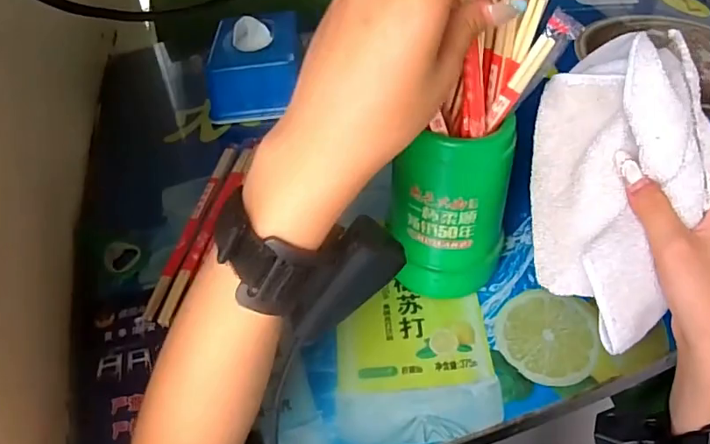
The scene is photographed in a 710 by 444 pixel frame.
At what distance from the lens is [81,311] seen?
0.432 metres

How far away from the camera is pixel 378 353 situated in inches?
15.88

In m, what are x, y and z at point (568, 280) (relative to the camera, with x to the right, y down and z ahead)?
(0.135, 0.036, 0.320)

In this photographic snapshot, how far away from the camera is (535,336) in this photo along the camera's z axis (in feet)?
1.332

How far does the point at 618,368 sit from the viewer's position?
378mm

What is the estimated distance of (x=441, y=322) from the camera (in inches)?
16.48

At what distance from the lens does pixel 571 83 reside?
322 millimetres

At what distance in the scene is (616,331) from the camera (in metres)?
0.295

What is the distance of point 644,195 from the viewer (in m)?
0.275

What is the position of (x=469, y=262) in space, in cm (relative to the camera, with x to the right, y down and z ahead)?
(9.0, 3.1, 41.5)

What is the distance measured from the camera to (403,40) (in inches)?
8.15
